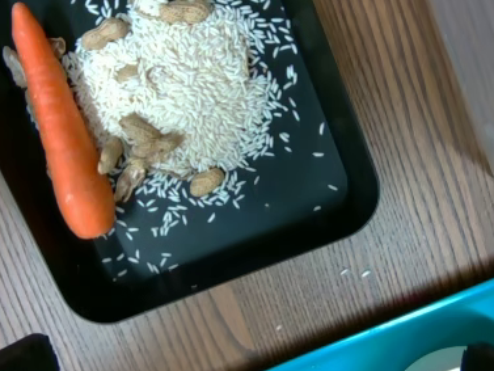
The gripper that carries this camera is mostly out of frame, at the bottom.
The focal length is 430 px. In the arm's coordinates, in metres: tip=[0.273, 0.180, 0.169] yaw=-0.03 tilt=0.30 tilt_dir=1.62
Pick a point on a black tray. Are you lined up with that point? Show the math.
Black tray: at (265, 232)
Where the gripper would land: (264, 220)
Gap right in the image ~ 0.000 m
Gap up in the image ~ -0.008 m
Image right, in the arm's axes = (cos(yaw), sin(yaw)) = (cos(-0.03), sin(-0.03)) = (1.000, -0.030)
Image up, in the arm's axes = (-sin(yaw), cos(yaw)) = (0.030, 1.000)
Move = gap right * image right + gap up * image up = 0.000 * (1.000, -0.030) + (-0.008) * (0.030, 1.000) = (0.000, -0.008) m
New position = tip + move = (0.273, 0.180) + (0.000, -0.008) = (0.273, 0.172) m
Length of the move = sqrt(0.000**2 + (-0.008)**2) = 0.008 m
Lined up (within 0.02 m)? 0.008 < 0.02, so yes
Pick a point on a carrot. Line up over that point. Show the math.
Carrot: at (81, 186)
Where the gripper would land: (264, 220)
Gap right in the image ~ -0.103 m
Gap up in the image ~ 0.022 m
Image right, in the arm's axes = (cos(yaw), sin(yaw)) = (cos(-0.03), sin(-0.03)) = (1.000, -0.030)
Image up, in the arm's axes = (-sin(yaw), cos(yaw)) = (0.030, 1.000)
Move = gap right * image right + gap up * image up = -0.103 * (1.000, -0.030) + 0.022 * (0.030, 1.000) = (-0.102, 0.025) m
New position = tip + move = (0.273, 0.180) + (-0.102, 0.025) = (0.171, 0.205) m
Length of the move = sqrt((-0.102)**2 + 0.025**2) = 0.105 m
Lined up already (within 0.02 m)? 0.105 >= 0.02, so no
